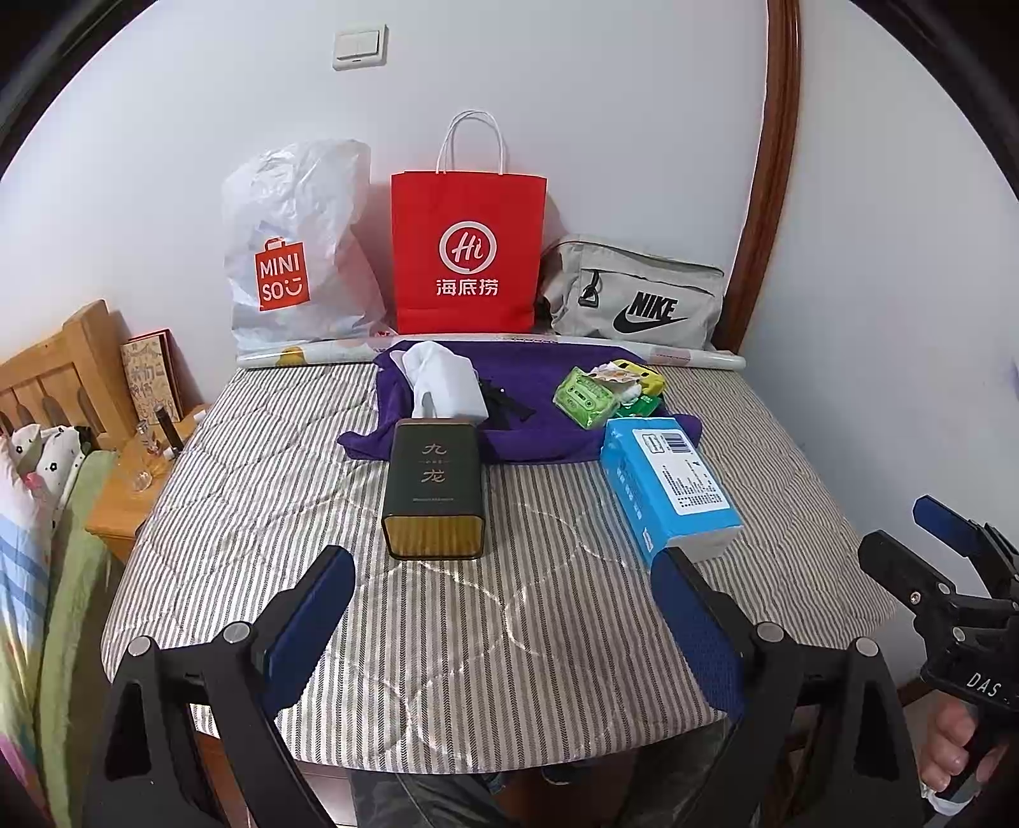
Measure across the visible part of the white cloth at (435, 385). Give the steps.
Actual size ≈ 7.5 cm
Opposite edges: (413, 392), (476, 374)
Size in pixels = √((476 − 413)² + (392 − 374)²) = 66 px
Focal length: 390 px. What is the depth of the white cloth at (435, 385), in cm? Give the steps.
Depth = focal length × actual size / size in pixels = 390 × 7.5 / 66 = 44.3 cm
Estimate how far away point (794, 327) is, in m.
0.608
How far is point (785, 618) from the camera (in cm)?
28.8
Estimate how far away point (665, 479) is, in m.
0.338
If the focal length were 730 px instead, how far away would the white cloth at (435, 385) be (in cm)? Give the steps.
Depth = focal length × actual size / size in pixels = 730 × 7.5 / 66 = 83.0 cm
